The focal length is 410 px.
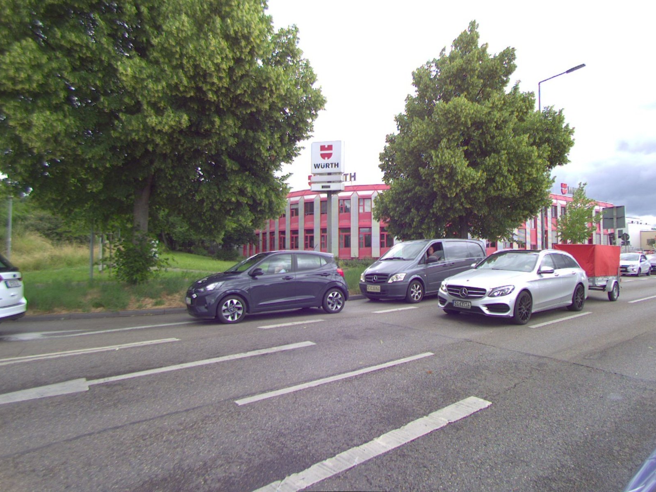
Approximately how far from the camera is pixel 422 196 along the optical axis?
18.7 m

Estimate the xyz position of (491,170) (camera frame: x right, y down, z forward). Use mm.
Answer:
(6910, -3069, 16837)

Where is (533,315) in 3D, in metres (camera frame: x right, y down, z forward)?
(4.14, 1.33, 8.02)

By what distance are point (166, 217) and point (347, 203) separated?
31.3 metres

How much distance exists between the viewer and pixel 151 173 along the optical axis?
39.4 feet

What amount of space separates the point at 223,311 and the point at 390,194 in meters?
13.0

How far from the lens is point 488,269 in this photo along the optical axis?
28.6 ft

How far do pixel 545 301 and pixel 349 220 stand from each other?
3246cm

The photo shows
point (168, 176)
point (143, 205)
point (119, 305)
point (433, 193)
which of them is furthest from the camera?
point (433, 193)

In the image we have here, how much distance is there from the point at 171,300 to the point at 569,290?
9916 mm

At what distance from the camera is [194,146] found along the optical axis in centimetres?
1018

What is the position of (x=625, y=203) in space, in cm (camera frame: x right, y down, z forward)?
(2414, -335, 3188)

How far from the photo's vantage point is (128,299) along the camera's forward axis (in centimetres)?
1067

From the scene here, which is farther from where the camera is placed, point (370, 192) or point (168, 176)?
point (370, 192)

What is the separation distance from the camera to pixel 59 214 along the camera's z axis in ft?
39.4

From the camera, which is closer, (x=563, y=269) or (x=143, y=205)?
(x=563, y=269)

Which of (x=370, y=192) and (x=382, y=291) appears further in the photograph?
(x=370, y=192)

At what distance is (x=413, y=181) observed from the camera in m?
18.7

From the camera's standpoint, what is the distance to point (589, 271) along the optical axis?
1123 cm

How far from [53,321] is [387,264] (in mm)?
8244

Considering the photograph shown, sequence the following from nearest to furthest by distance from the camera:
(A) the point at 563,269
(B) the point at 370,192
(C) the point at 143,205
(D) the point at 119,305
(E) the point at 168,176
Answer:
1. (A) the point at 563,269
2. (D) the point at 119,305
3. (E) the point at 168,176
4. (C) the point at 143,205
5. (B) the point at 370,192

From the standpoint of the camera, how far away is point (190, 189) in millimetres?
12068

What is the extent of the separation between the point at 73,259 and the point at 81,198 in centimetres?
1699
